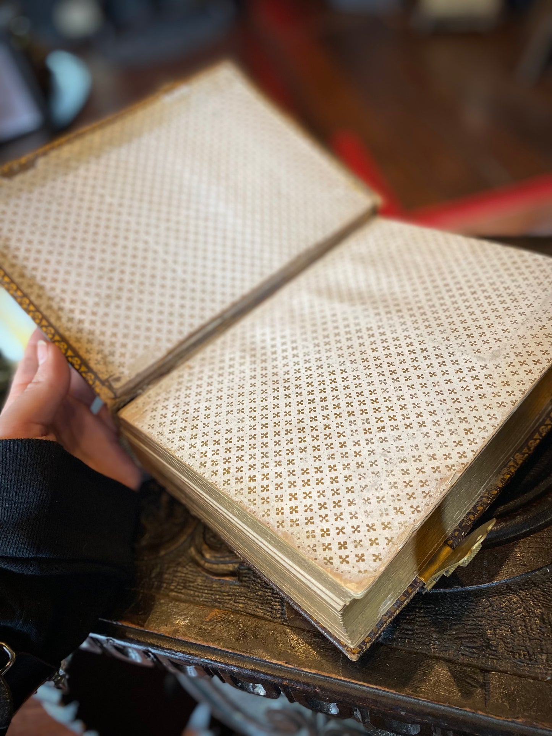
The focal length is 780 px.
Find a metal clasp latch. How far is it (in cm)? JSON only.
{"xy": [455, 555], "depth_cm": 31.1}
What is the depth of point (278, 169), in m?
0.452
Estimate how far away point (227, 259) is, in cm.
41.2
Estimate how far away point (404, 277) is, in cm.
37.9
